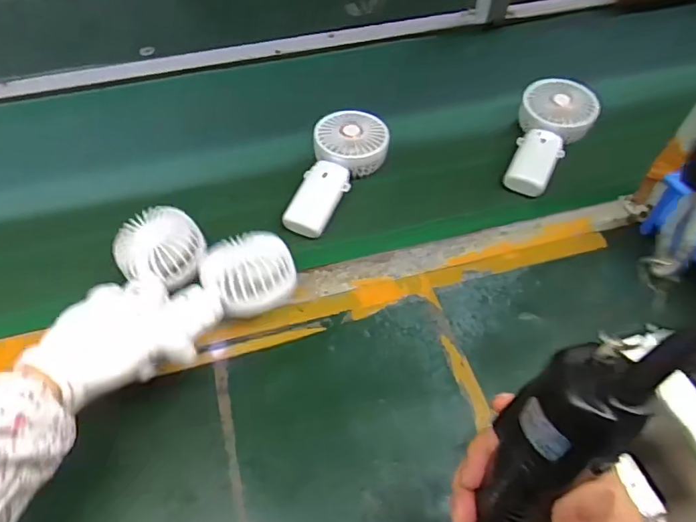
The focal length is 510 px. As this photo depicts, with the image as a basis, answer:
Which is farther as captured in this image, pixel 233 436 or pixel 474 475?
pixel 233 436

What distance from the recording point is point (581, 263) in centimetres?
52.9

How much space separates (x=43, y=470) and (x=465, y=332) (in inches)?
14.33

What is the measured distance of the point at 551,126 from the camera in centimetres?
62.6

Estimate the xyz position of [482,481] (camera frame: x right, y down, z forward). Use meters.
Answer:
(0.067, 0.111, 0.259)

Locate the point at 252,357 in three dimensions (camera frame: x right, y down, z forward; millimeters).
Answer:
(-89, 89, 465)

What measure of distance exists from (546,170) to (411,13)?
391 millimetres

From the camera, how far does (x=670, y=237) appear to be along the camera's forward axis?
511 mm

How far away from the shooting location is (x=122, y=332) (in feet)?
1.274

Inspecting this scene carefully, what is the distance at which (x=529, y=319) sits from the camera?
1.617ft

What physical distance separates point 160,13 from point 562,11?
27.79 inches

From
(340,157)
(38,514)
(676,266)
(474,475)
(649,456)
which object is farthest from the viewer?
(340,157)

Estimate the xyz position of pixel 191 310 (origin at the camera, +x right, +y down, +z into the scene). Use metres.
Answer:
(-0.136, 0.043, 0.430)

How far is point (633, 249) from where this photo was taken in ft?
1.857

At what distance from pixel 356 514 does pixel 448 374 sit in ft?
0.476

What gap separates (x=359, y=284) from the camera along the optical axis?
52.3 cm

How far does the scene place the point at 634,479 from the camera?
1.050 feet

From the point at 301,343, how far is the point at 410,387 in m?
0.109

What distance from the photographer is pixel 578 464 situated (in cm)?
19.9

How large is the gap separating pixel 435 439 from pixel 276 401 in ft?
0.460

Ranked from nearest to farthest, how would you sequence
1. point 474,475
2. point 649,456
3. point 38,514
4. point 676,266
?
point 474,475
point 649,456
point 38,514
point 676,266

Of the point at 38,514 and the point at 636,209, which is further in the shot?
the point at 636,209

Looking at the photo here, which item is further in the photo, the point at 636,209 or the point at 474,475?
the point at 636,209
